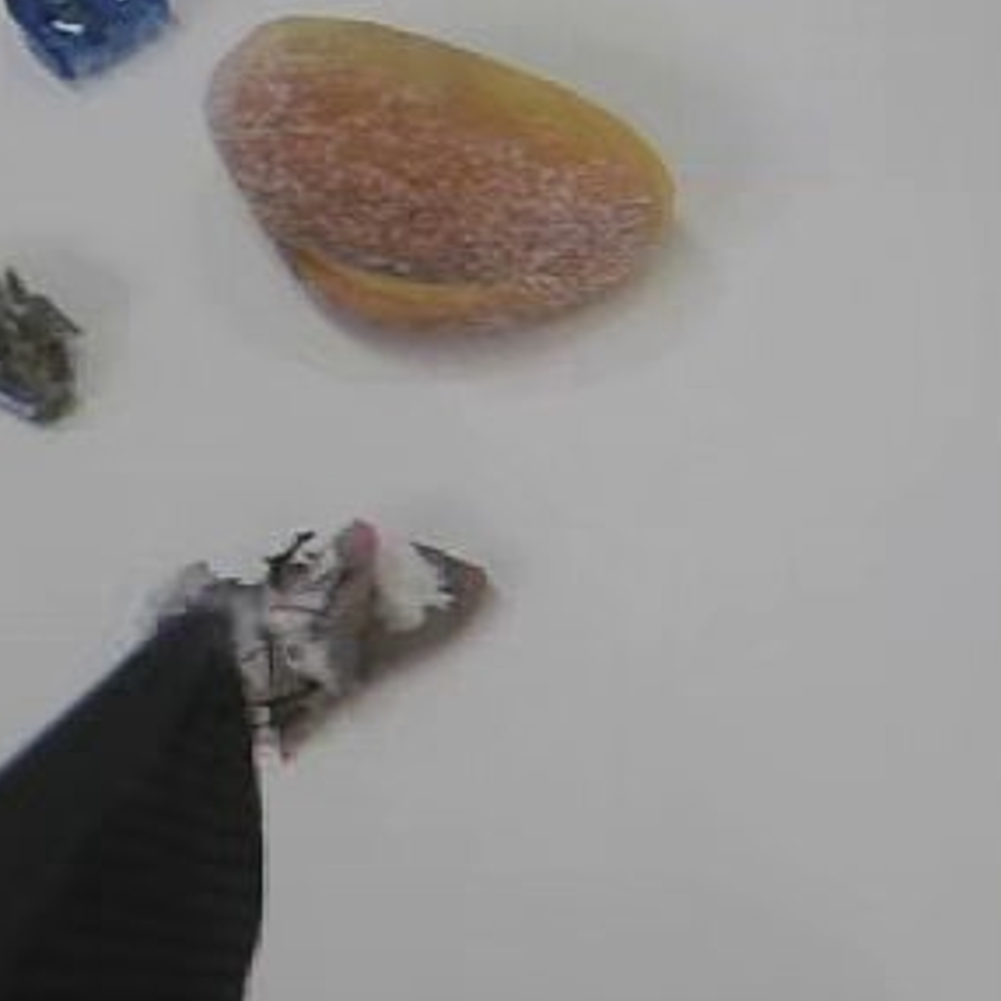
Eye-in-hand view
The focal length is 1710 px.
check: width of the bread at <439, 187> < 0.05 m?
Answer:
no
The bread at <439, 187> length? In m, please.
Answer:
about 0.104 m
